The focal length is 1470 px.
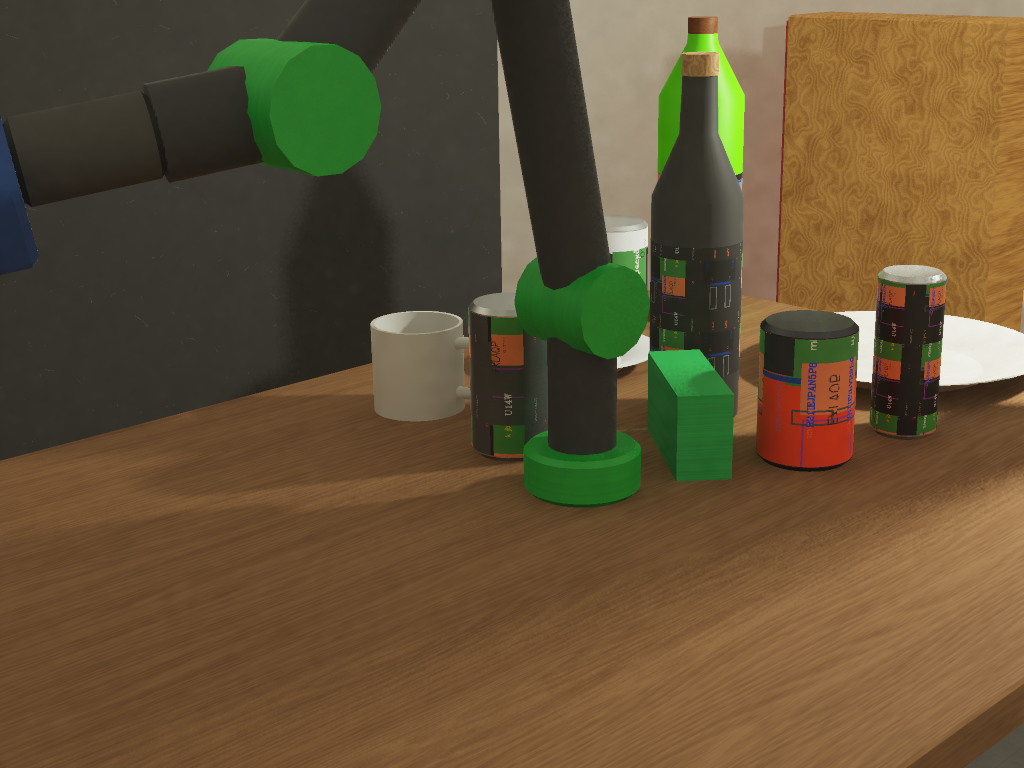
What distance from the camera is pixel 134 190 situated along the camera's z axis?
1554mm

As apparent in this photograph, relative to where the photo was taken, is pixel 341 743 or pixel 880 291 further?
pixel 880 291

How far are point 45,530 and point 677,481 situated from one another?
0.46 meters

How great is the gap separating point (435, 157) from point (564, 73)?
889 millimetres

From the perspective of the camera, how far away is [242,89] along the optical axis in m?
0.74

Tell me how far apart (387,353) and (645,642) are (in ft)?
1.51

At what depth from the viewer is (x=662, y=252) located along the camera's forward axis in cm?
119.9

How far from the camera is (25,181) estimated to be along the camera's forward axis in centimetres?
71.1

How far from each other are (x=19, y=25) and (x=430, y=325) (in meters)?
0.52

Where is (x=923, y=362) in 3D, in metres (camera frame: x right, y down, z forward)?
(0.325, -0.017, 1.159)

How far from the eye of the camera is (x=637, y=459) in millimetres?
1066

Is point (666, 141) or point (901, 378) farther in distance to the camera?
point (666, 141)

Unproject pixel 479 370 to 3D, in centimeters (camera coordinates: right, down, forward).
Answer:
(-2.5, -1.0, 113.4)

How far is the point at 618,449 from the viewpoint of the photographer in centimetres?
106.7

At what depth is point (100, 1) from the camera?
148.4 cm

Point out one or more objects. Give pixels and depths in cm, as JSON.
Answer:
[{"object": "bottle", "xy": [698, 233], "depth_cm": 117.9}]

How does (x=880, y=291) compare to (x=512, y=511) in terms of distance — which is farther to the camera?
(x=880, y=291)

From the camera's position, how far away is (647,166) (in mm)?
3947
